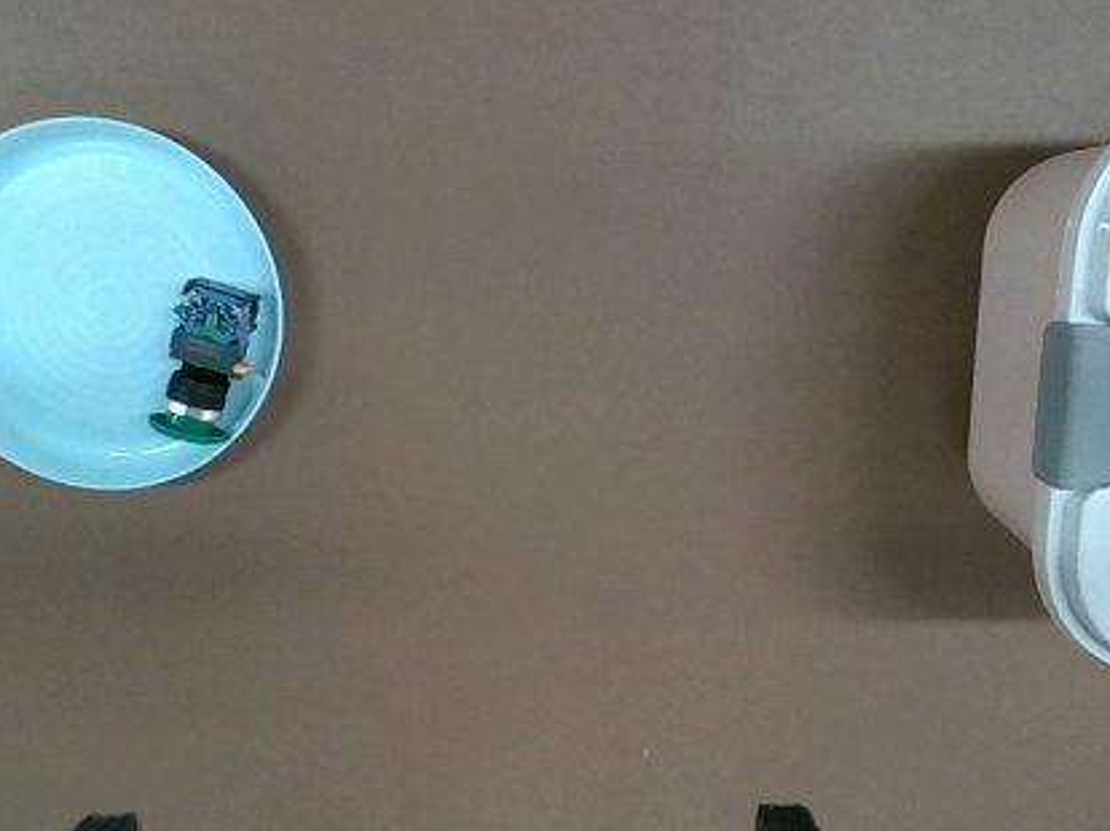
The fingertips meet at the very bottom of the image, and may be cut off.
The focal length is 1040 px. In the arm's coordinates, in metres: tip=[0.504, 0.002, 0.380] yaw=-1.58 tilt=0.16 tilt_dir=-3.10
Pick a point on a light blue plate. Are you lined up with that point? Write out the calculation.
Light blue plate: pixel (63, 237)
Where the gripper would land: (492, 372)
Error right in the image ≈ -0.214 m
Error up in the image ≈ 0.074 m
Image right, in the arm's axes = (cos(yaw), sin(yaw)) = (cos(-1.58), sin(-1.58)) = (-0.009, -1.000)
Image up, in the arm's axes = (-sin(yaw), cos(yaw)) = (1.000, -0.009)
Move = error right · image right + error up · image up = -0.214 · (-0.009, -1.000) + 0.074 · (1.000, -0.009) = (0.076, 0.213) m
New position = tip + move = (0.504, 0.002) + (0.076, 0.213) = (0.580, 0.215) m
Distance to move = √(0.076² + 0.213²) = 0.226 m
Lined up (within 0.02 m)? 0.226 ≥ 0.02, so no
